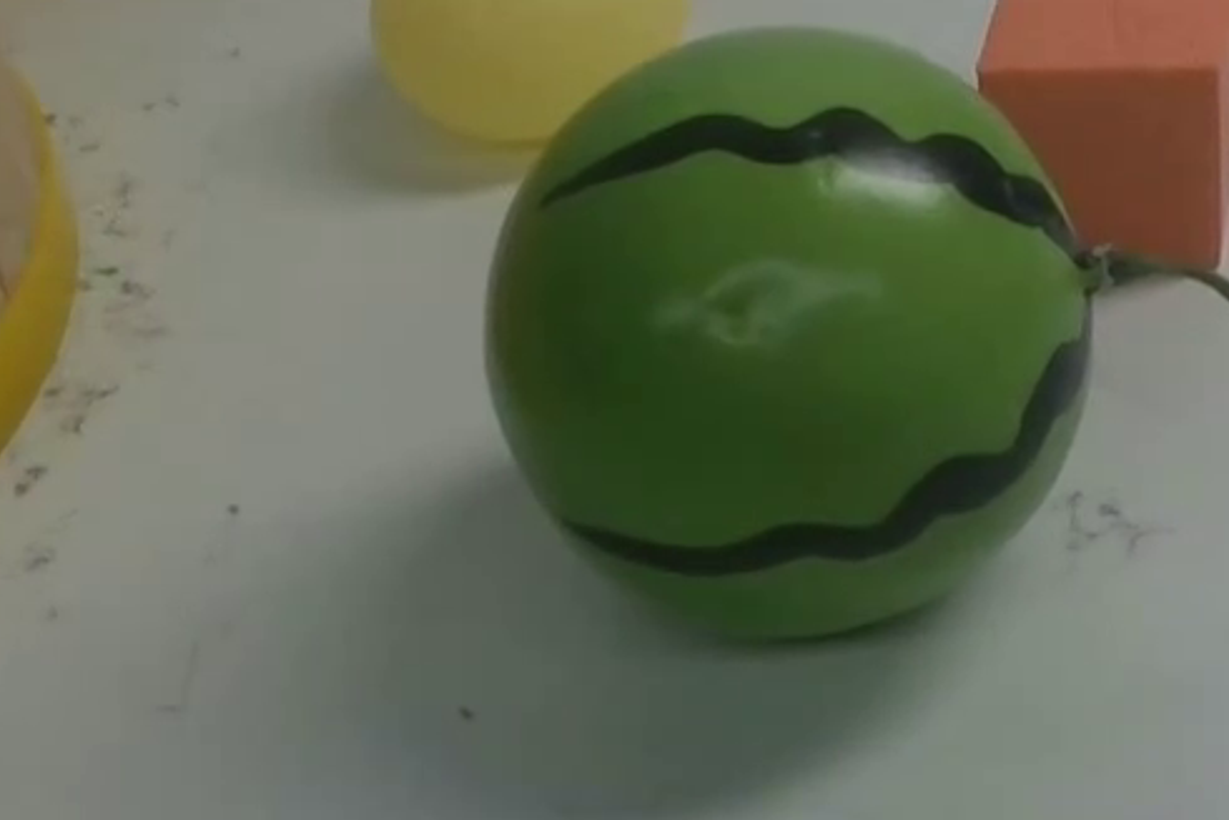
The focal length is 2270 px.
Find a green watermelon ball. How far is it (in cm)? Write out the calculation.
Position in the image: (786, 269)
Opposite edges: (575, 116), (1003, 543)
Span in the image = √((1003 - 575)² + (543 - 116)²) = 605 px
Actual span ≈ 7.3 cm
Distance = focal length · actual span / span in the image = 2270 · 7.3 / 605 = 27.4 cm
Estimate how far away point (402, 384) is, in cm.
35.9
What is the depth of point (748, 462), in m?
0.26
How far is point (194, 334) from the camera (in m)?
0.38
